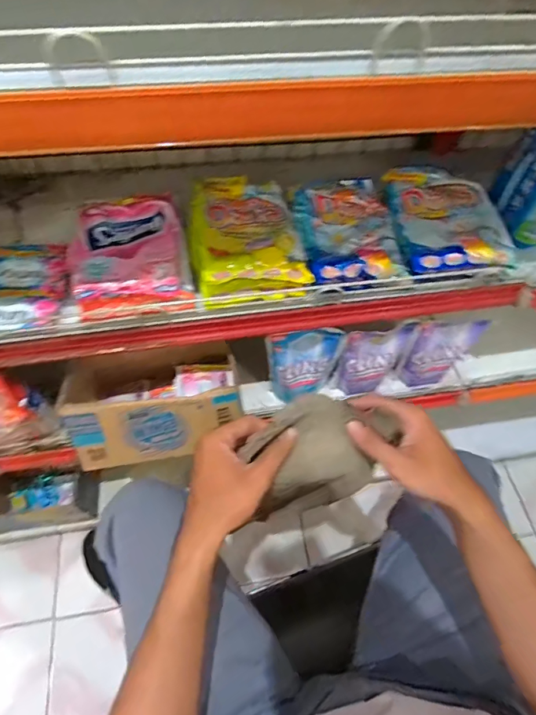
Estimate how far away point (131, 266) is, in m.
0.565
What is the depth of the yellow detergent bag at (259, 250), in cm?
60.9
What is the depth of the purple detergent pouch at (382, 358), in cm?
71.3
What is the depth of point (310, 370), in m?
0.688
